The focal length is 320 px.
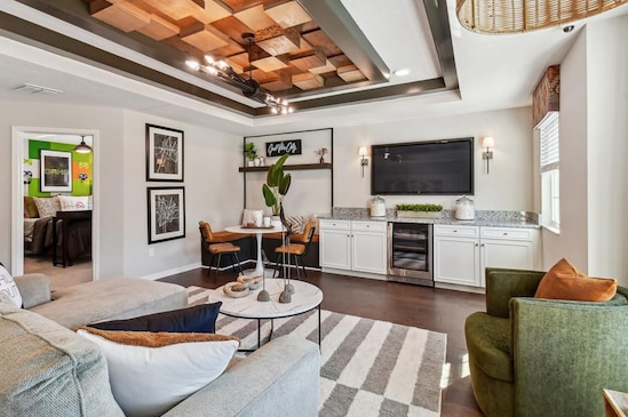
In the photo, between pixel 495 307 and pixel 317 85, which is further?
pixel 317 85

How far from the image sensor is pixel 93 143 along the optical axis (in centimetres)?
402

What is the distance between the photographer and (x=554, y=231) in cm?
329

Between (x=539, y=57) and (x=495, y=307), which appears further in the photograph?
(x=539, y=57)

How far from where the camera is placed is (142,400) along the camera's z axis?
97 cm

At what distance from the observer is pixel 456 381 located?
7.65 ft

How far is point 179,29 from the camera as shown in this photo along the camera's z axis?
269 centimetres

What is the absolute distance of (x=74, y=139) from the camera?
24.4 ft

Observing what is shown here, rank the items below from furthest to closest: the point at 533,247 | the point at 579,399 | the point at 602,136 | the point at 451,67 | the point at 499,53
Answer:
the point at 533,247 → the point at 451,67 → the point at 499,53 → the point at 602,136 → the point at 579,399

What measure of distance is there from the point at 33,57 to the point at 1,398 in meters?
3.04

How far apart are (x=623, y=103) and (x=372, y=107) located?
111 inches

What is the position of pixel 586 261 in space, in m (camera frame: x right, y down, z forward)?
(1.81, 0.35, 2.26)

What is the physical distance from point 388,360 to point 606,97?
233 centimetres

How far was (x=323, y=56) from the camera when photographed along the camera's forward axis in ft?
10.7

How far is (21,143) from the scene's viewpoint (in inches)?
146

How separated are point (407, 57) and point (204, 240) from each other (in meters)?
3.82

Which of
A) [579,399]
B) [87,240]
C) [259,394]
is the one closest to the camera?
[259,394]

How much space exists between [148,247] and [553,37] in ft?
16.6

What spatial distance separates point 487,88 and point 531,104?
3.72 ft

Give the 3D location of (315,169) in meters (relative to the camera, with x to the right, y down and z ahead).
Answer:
(0.00, -0.72, 5.79)

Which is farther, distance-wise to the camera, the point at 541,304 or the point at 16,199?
the point at 16,199

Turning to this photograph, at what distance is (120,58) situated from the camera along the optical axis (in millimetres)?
3159

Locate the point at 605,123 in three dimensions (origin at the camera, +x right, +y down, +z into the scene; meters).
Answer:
(1.87, -0.55, 2.15)
